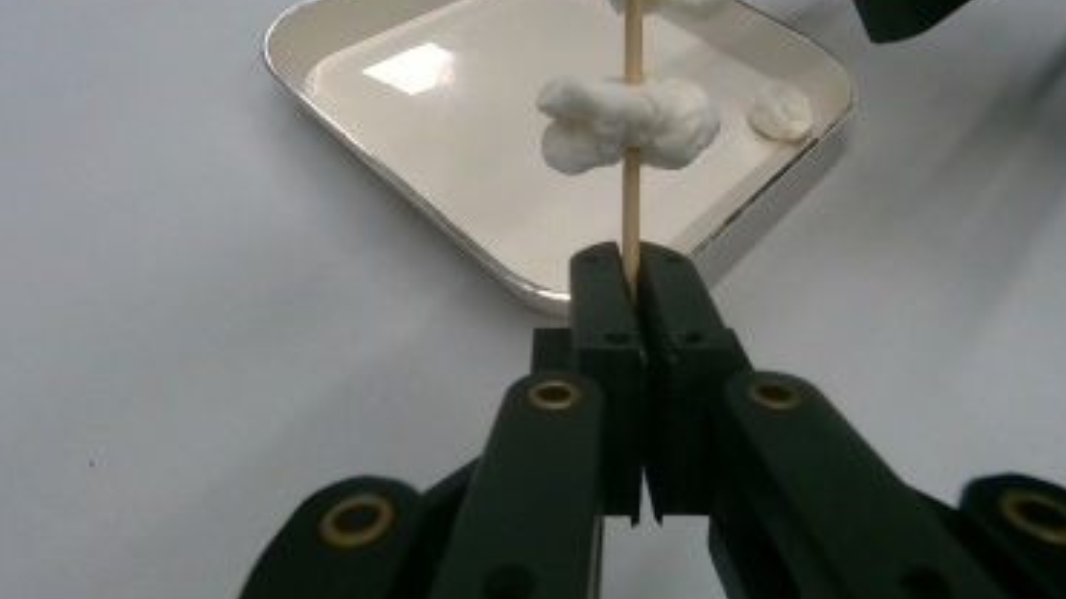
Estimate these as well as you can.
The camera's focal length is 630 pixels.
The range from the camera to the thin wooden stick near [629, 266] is 9.8cm.
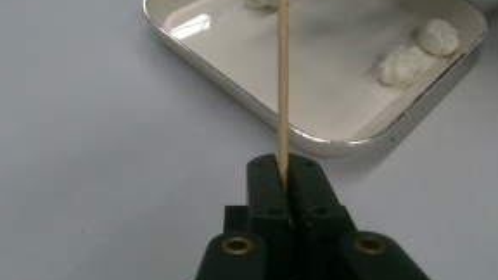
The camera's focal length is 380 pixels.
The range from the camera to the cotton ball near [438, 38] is 20.7cm.
